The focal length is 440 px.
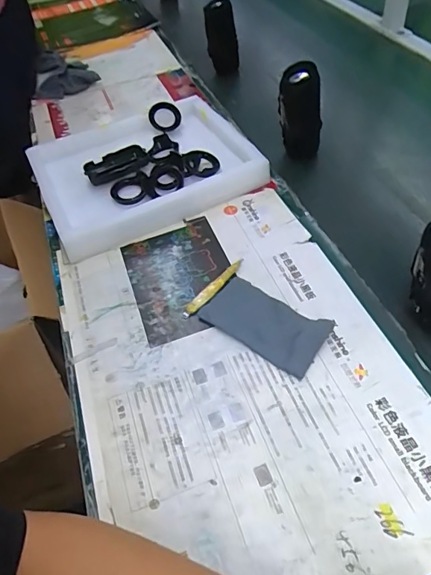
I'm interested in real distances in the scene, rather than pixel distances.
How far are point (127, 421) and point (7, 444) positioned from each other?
0.30 meters

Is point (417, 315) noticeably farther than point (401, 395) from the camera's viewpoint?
Yes

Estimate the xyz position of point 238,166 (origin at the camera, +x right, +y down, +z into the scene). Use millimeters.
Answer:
(40, -205, 745)

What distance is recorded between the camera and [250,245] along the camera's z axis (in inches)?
26.09

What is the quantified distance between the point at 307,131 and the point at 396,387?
1.504ft

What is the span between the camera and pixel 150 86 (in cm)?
104.6

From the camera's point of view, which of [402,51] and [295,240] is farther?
[402,51]

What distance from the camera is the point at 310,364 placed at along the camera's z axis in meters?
0.52

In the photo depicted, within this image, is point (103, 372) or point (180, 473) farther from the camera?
point (103, 372)

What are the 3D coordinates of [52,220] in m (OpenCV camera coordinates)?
(-0.276, -0.113, 0.747)

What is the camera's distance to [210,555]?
406mm

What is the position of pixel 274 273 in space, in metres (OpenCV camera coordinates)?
(0.083, -0.019, 0.618)

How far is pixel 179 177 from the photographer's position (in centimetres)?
73.7

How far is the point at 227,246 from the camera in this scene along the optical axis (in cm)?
64.9

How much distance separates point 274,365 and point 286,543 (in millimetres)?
186

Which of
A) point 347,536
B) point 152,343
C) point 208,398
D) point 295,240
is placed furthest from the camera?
point 295,240

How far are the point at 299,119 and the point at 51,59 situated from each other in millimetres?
786

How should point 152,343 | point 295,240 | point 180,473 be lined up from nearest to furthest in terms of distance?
1. point 180,473
2. point 152,343
3. point 295,240

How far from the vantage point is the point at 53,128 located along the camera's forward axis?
0.99 metres

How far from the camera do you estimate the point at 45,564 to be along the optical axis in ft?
1.12

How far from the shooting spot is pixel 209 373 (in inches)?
20.86

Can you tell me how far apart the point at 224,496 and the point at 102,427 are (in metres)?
0.16

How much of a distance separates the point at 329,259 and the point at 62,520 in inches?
17.56
